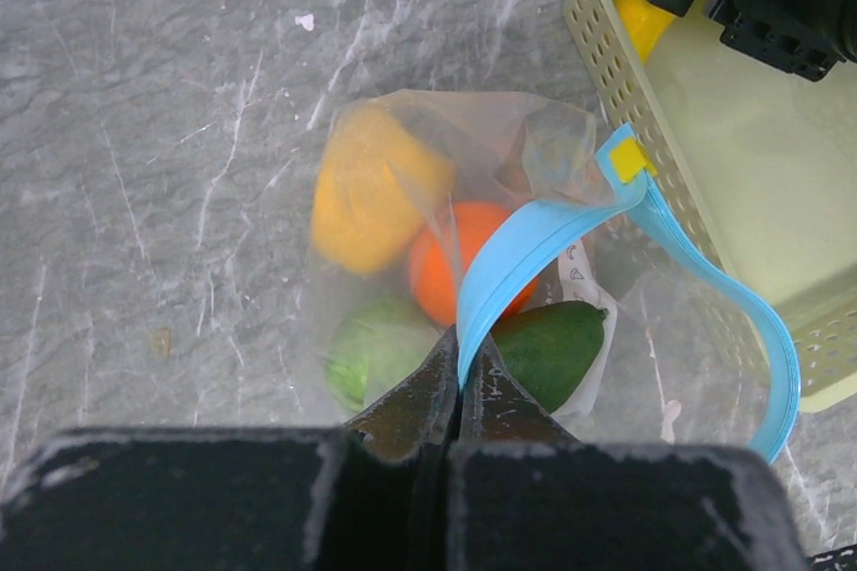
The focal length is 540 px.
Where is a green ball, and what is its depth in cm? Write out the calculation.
Pixel: (385, 338)
Opposite edges: (329, 385), (421, 310)
Span in the image = √((421 - 329)² + (385 - 310)²) = 119 px
Physical span ≈ 6.9 cm
Distance from the camera = focal length × physical span / span in the image = 540 × 6.9 / 119 = 31.3 cm
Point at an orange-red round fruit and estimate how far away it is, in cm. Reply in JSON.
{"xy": [477, 219], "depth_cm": 29.6}
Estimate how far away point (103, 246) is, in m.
0.339
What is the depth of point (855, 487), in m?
0.387
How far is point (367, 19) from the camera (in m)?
0.350
